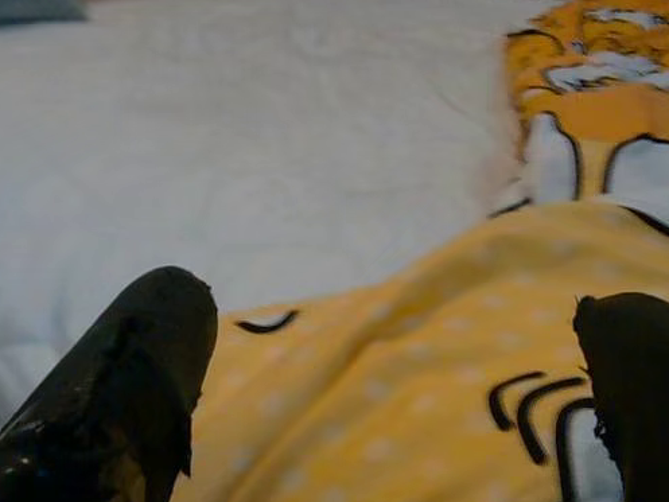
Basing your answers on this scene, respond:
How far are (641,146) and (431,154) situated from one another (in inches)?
7.62

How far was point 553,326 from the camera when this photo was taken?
0.255 metres

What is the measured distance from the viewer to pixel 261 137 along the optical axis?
56.7 centimetres

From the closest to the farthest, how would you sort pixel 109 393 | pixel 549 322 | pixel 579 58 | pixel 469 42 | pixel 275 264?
pixel 109 393 → pixel 549 322 → pixel 275 264 → pixel 579 58 → pixel 469 42

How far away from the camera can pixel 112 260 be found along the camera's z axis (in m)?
0.409

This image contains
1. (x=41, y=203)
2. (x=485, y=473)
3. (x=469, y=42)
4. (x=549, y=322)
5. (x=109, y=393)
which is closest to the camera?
(x=109, y=393)

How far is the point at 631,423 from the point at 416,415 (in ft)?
0.505

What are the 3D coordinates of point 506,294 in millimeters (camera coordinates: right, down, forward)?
(89, 22, 278)

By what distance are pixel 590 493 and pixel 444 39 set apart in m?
0.795

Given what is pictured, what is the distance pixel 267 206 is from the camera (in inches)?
18.01

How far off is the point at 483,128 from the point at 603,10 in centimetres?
56.5

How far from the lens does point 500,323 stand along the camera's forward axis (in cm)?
26.3

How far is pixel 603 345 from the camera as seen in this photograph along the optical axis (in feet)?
0.306

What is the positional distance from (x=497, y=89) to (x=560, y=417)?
545 mm

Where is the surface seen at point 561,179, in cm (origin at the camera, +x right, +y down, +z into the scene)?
(16.0, -5.0, 37.7)

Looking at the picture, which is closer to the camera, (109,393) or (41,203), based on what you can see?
(109,393)

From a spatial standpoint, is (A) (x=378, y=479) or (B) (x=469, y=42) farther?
(B) (x=469, y=42)

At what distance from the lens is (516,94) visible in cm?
58.9

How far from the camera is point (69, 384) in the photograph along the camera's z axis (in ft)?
0.214

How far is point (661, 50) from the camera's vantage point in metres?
0.777

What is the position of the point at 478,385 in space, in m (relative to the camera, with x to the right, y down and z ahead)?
(0.063, 0.059, 0.234)

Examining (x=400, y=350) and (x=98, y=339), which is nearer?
(x=98, y=339)

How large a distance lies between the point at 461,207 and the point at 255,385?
0.245 metres
